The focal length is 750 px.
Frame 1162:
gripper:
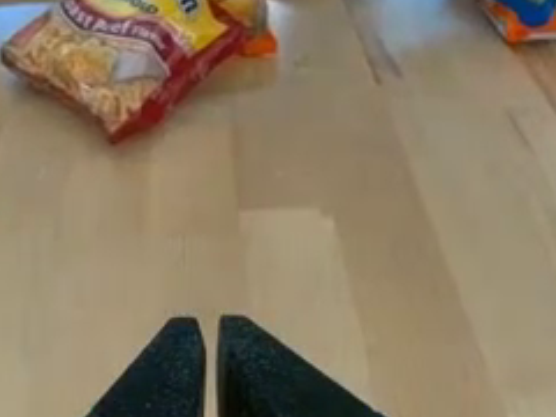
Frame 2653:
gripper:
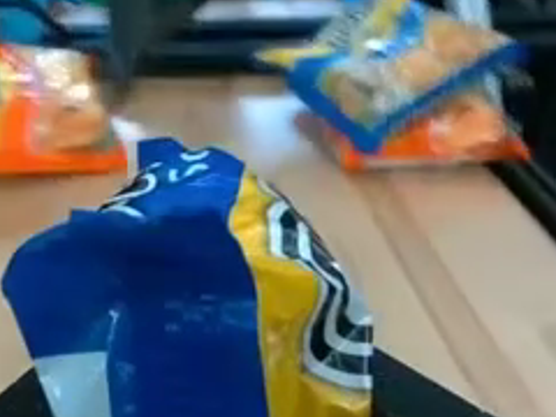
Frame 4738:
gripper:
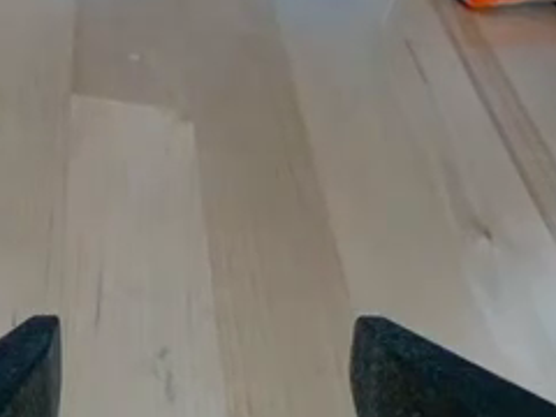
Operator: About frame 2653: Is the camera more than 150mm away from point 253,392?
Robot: no
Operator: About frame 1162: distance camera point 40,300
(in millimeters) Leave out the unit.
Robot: 346
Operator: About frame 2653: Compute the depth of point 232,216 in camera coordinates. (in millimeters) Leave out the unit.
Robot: 78
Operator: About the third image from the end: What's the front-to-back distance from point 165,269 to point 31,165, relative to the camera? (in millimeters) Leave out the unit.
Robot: 58
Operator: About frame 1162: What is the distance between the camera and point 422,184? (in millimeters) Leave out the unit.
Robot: 425
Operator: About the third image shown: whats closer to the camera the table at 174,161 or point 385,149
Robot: table at 174,161
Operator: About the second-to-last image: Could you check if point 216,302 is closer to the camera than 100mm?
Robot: yes
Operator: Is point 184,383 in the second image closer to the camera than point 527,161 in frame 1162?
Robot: yes
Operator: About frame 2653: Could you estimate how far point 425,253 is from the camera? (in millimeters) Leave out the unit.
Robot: 432
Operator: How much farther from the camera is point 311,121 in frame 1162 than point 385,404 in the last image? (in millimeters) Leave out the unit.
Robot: 371
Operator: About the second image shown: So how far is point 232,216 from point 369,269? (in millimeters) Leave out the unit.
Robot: 342
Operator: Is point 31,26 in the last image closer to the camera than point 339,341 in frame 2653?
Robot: no
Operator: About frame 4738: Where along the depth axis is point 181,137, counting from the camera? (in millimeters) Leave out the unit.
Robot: 283
